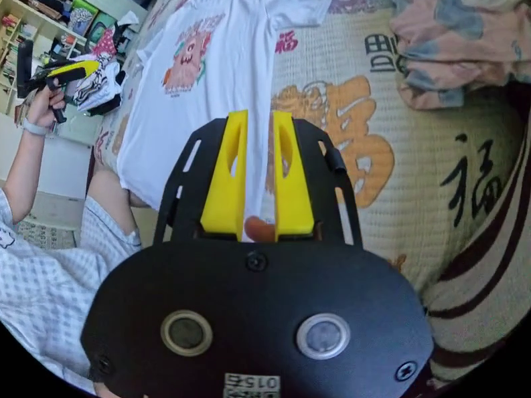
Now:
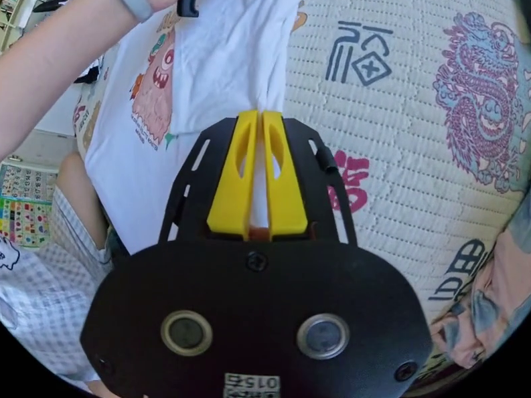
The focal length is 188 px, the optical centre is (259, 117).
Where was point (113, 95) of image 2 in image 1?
[144, 96]
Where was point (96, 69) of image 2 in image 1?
[117, 98]
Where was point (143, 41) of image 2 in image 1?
[166, 54]
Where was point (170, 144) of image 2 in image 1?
[200, 81]
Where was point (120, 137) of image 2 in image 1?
[156, 112]
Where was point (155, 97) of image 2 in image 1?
[184, 70]
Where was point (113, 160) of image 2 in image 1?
[149, 132]
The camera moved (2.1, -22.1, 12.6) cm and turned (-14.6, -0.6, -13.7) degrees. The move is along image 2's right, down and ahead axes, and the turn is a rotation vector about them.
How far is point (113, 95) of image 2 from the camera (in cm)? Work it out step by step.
Match in image 1: (144, 96)
Lens distortion: too large to triangulate
Estimated depth: about 34.5 cm
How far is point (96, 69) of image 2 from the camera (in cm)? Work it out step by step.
Match in image 1: (117, 98)
Lens distortion: too large to triangulate
Estimated depth: about 46.6 cm
